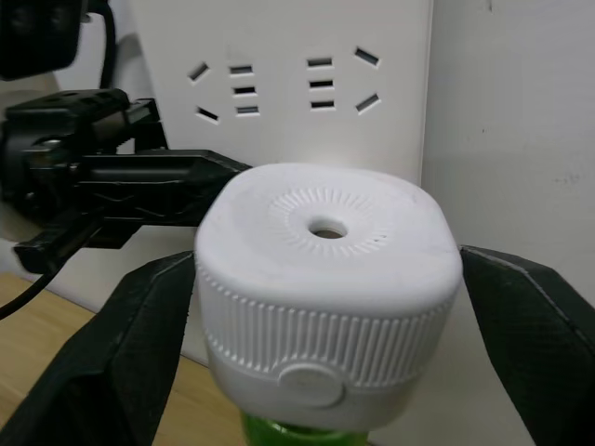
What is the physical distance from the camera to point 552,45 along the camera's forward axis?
0.457 feet

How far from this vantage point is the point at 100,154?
126 mm

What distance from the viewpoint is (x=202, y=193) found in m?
0.118

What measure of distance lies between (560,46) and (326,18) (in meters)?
0.101

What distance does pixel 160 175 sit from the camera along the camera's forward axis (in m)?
0.118

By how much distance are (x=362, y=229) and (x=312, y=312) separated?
0.090 ft

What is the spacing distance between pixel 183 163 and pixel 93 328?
68 mm

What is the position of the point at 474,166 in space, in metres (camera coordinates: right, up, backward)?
(0.084, 0.028, -0.173)

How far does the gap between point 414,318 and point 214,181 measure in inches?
2.97

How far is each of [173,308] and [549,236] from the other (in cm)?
17.7

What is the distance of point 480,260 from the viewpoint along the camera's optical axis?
0.089 m

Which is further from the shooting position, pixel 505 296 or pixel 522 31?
pixel 522 31

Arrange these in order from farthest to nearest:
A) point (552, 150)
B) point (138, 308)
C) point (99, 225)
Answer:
point (552, 150) → point (99, 225) → point (138, 308)

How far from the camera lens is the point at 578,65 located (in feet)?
0.456

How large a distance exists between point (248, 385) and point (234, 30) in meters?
0.098

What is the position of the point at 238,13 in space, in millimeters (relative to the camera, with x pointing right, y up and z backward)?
(-18, 62, -105)

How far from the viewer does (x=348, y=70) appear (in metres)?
0.110

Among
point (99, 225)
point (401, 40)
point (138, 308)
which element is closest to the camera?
point (138, 308)

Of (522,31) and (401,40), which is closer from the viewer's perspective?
(401,40)

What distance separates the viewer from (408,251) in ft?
0.253

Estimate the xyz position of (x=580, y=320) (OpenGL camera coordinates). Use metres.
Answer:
(0.049, -0.017, -0.063)

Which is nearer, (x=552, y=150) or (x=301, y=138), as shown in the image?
(x=301, y=138)

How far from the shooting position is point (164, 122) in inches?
4.96
